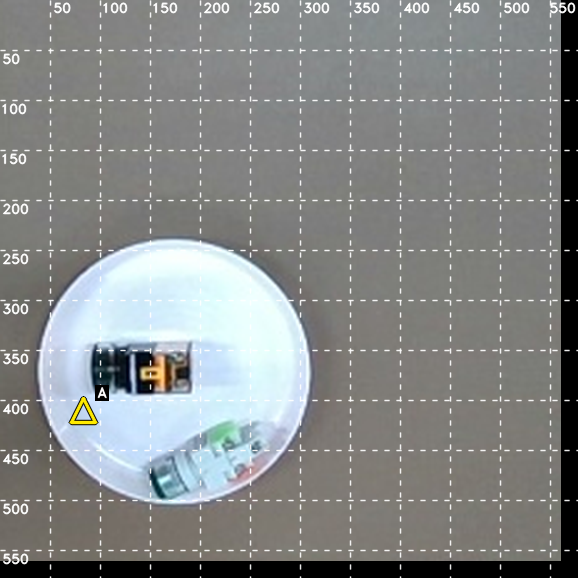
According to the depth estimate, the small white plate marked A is 67.1 cm from the camera.
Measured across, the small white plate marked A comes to 18.6 cm.
